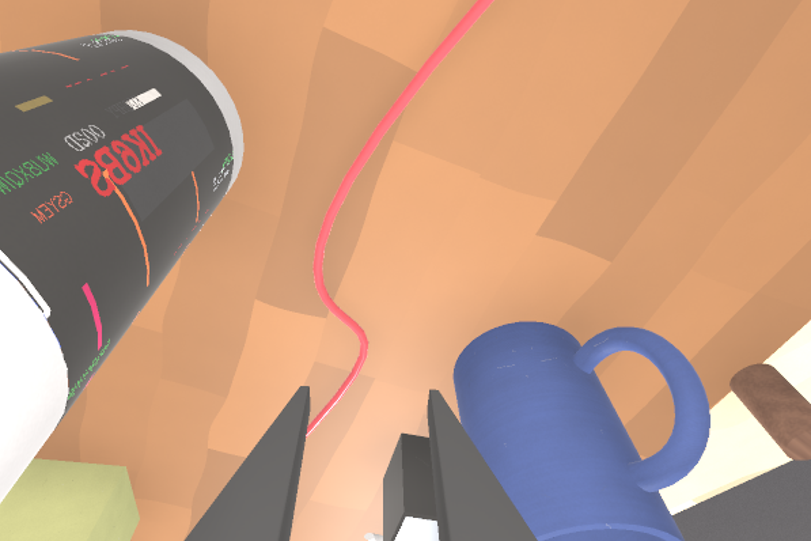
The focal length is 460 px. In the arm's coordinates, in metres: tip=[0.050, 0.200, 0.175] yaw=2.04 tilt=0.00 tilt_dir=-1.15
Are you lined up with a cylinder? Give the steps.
Cylinder: pixel (776, 408)
Spot straight below the gripper: (374, 251)
Gap right in the picture ≈ 0.191 m
Gap up in the picture ≈ -0.063 m
Picture right, in the arm's axes = (cos(yaw), sin(yaw)) = (cos(2.04), sin(2.04)) = (-0.452, 0.892)
Picture up, in the arm's axes = (-sin(yaw), cos(yaw)) = (-0.892, -0.452)
Move = gap right * picture right + gap up * picture up = 0.191 * (-0.452, 0.892) + (-0.063) * (-0.892, -0.452) = (-0.030, 0.199) m
Target = tip + move = (0.050, 0.200) + (-0.030, 0.199) = (0.020, 0.399) m
Length of the move = sqrt((-0.030)^2 + 0.199^2) = 0.201 m
Lined up (within 0.02 m)? 0.201 >= 0.02, so no
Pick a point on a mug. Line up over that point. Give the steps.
Mug: pixel (583, 453)
Spot straight below the gripper: (374, 251)
Gap right in the picture ≈ 0.076 m
Gap up in the picture ≈ -0.036 m
Picture right, in the arm's axes = (cos(yaw), sin(yaw)) = (cos(2.04), sin(2.04)) = (-0.452, 0.892)
Picture up, in the arm's axes = (-sin(yaw), cos(yaw)) = (-0.892, -0.452)
Move = gap right * picture right + gap up * picture up = 0.076 * (-0.452, 0.892) + (-0.036) * (-0.892, -0.452) = (-0.002, 0.084) m
Target = tip + move = (0.050, 0.200) + (-0.002, 0.084) = (0.048, 0.284) m
Length of the move = sqrt((-0.002)^2 + 0.084^2) = 0.084 m
Lined up before the move (within 0.02 m)? 0.084 >= 0.02, so no
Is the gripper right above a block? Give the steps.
Block: pixel (410, 503)
Spot straight below the gripper: (374, 251)
Gap right in the picture ≈ 0.022 m
Gap up in the picture ≈ -0.120 m
Picture right, in the arm's axes = (cos(yaw), sin(yaw)) = (cos(2.04), sin(2.04)) = (-0.452, 0.892)
Picture up, in the arm's axes = (-sin(yaw), cos(yaw)) = (-0.892, -0.452)
Move = gap right * picture right + gap up * picture up = 0.022 * (-0.452, 0.892) + (-0.120) * (-0.892, -0.452) = (0.097, 0.074) m
Target = tip + move = (0.050, 0.200) + (0.097, 0.074) = (0.147, 0.274) m
Length of the move = sqrt(0.097^2 + 0.074^2) = 0.122 m
Lined up (within 0.02 m)? 0.122 >= 0.02, so no
